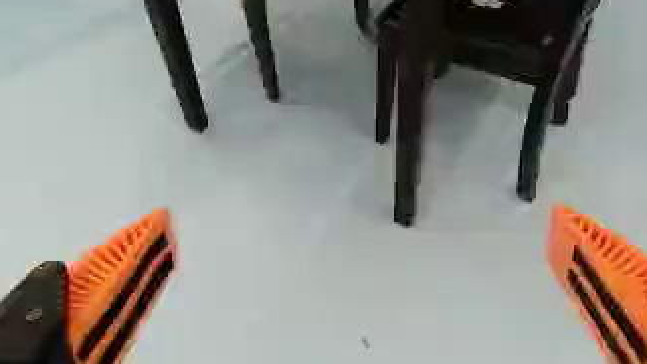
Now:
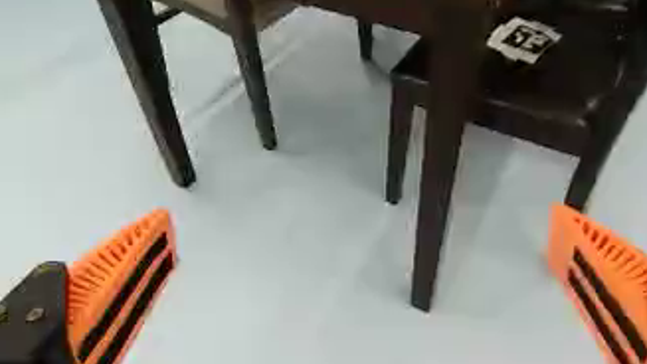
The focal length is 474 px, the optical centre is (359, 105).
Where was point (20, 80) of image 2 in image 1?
[48, 45]
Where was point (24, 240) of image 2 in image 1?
[59, 172]
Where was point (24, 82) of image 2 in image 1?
[51, 46]
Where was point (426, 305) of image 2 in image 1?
[408, 221]
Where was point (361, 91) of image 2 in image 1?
[356, 56]
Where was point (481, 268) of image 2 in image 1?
[458, 195]
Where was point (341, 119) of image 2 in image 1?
[338, 78]
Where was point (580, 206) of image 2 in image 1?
[540, 133]
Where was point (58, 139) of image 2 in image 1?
[84, 93]
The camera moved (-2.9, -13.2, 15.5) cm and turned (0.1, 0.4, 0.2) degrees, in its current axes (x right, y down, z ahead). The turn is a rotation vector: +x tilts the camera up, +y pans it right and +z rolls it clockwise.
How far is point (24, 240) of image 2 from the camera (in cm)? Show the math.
In image 1: (59, 172)
Lens distortion: small
Corrected for the turn = (59, 172) rotated by (-0.1, -0.4, -0.2) degrees = (55, 174)
Parallax in y = 174 - 240 = -66 px
Pixels from centre = 174 - 105 = 69 px
Depth = (focal length * move down - pixels from centre * move ahead) / parallax = (474 * (-13.2) - 69 * 15.5) / (-66) = (-6256.8 - 1069.5) / (-66) = -7326.3 / (-66) = 111.0 cm
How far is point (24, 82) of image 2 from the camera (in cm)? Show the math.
In image 1: (51, 46)
Lens distortion: small
Corrected for the turn = (51, 46) rotated by (-0.1, -0.4, -0.2) degrees = (46, 48)
Parallax in y = 48 - 82 = -34 px
Pixels from centre = 48 - 105 = -57 px
Depth = (focal length * move down - pixels from centre * move ahead) / parallax = (474 * (-13.2) - (-57) * 15.5) / (-34) = (-6256.8 - (-883.5)) / (-34) = -5373.3 / (-34) = 158.0 cm
